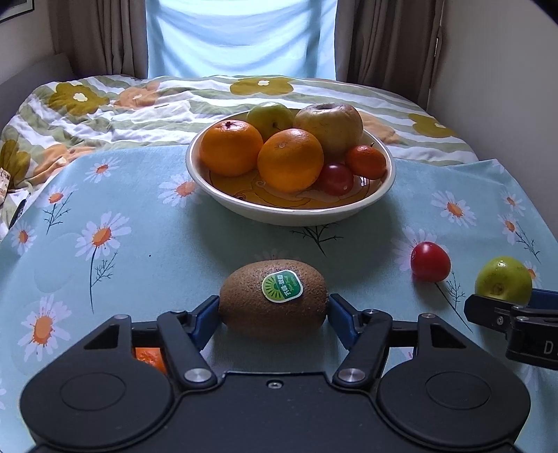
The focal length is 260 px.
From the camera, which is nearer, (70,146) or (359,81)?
(70,146)

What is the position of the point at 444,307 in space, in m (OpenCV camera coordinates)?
(0.132, 0.051, 0.166)

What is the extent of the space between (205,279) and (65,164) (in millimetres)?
840

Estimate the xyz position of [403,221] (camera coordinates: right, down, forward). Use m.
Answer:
(0.122, -0.019, 0.225)

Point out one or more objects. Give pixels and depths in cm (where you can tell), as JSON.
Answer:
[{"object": "cream bowl", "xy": [314, 214], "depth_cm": 17.4}, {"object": "brown kiwi", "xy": [273, 299], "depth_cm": 12.7}, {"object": "flowered quilt", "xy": [140, 105], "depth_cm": 90.7}, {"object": "small orange fruit", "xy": [150, 359]}]

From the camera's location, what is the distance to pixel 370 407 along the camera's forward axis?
0.161ft

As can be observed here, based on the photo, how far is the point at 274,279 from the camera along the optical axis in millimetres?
133

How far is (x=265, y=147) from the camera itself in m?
0.21

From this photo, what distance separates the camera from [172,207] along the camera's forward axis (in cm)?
22.9

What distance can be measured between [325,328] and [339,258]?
0.06m

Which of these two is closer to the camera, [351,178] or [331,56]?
[351,178]

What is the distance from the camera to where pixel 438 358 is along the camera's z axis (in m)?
0.06

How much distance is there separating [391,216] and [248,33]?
1489mm

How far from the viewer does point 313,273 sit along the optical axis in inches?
5.51

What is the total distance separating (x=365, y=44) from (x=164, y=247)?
1.46 m

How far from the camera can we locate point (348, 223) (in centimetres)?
21.9

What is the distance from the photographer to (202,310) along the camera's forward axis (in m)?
0.12

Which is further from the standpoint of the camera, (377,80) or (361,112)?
(377,80)
